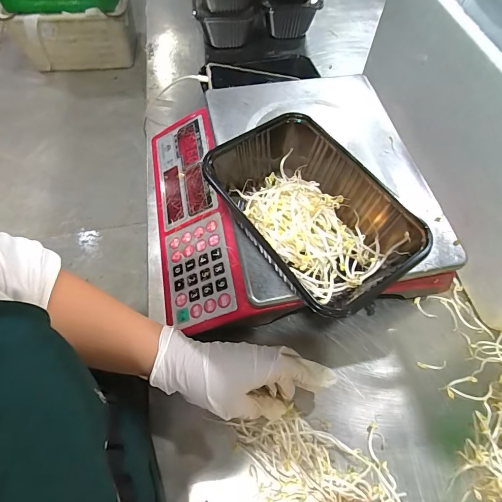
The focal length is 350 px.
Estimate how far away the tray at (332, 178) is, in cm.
32.2
